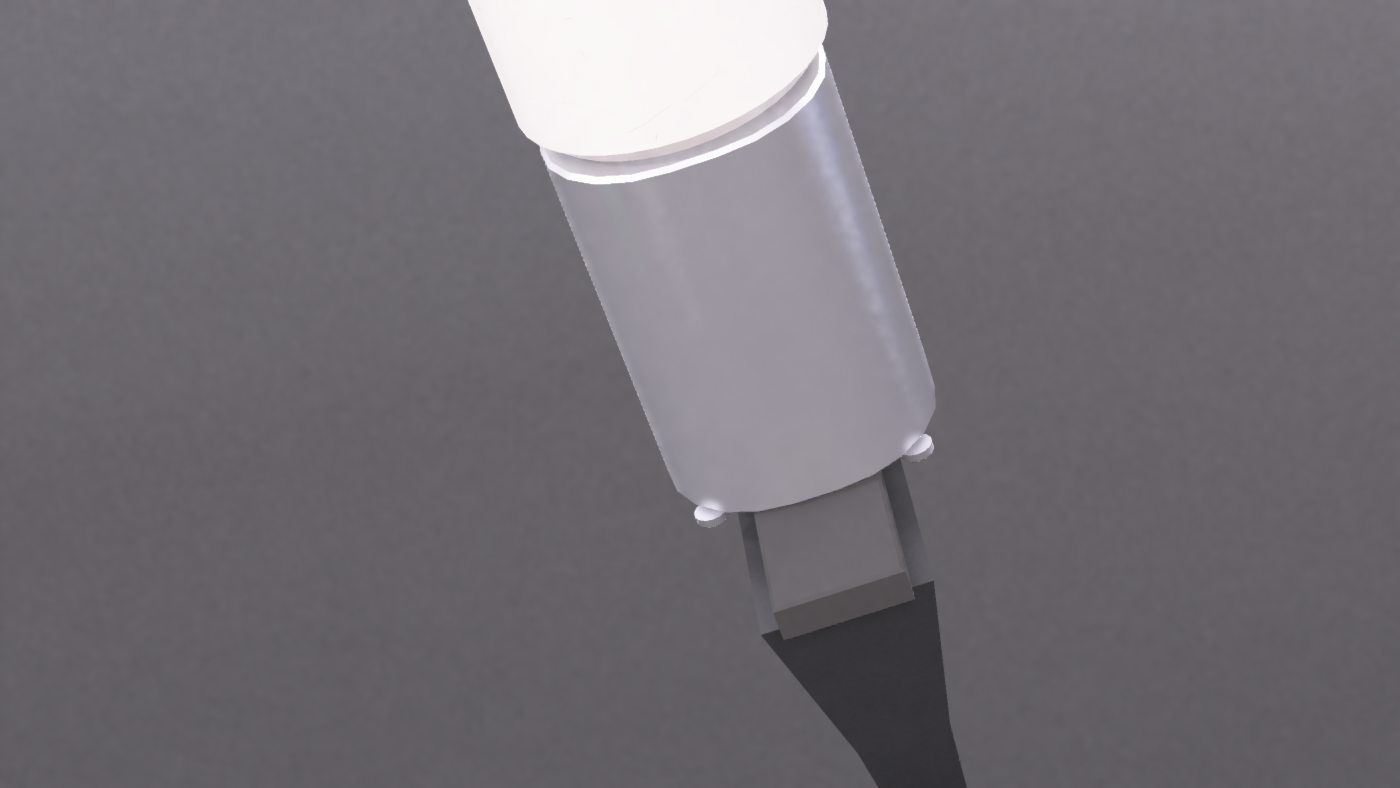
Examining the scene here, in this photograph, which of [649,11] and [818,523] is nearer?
[649,11]

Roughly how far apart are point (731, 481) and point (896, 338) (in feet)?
0.100

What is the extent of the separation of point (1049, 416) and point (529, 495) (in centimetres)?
21.8

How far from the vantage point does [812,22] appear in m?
0.399

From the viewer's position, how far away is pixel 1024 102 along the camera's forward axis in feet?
5.317

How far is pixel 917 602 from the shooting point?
0.415 meters

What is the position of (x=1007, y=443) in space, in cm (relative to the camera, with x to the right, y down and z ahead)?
(12.1, 2.0, 119.3)

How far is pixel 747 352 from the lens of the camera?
0.410m

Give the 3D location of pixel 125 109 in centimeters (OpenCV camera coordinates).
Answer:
(-31.1, -15.4, 163.8)

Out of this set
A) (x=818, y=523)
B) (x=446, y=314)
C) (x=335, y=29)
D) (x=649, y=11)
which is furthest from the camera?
(x=335, y=29)

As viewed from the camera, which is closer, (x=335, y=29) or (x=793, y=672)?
(x=793, y=672)

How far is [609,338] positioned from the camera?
130.7cm

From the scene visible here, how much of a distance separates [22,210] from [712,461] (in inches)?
43.92

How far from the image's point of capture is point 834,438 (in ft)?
1.375

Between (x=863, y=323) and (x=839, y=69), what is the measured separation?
1284 mm

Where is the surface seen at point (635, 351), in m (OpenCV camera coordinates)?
(-0.009, -0.006, 0.416)

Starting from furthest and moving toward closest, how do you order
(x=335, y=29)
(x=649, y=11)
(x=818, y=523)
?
(x=335, y=29) → (x=818, y=523) → (x=649, y=11)

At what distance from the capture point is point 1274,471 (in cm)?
116.3

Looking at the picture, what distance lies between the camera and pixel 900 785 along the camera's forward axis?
1.493 feet

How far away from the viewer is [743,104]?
1.285ft

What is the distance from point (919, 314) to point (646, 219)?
93.5cm

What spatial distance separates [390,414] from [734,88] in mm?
853
